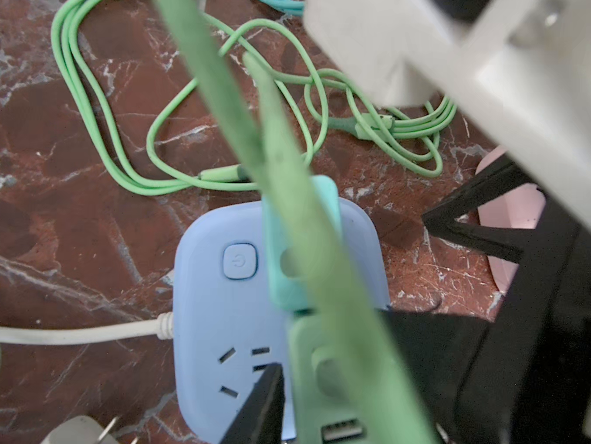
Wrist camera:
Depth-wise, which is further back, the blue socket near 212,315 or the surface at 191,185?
Farther: the surface at 191,185

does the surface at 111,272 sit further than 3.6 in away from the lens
Yes.

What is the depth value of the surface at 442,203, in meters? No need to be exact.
0.13 m or so.

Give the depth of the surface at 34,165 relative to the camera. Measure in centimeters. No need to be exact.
18 cm from the camera.

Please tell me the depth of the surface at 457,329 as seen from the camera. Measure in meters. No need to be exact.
I'd estimate 0.06 m.

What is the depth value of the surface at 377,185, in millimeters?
It's about 178 mm away.

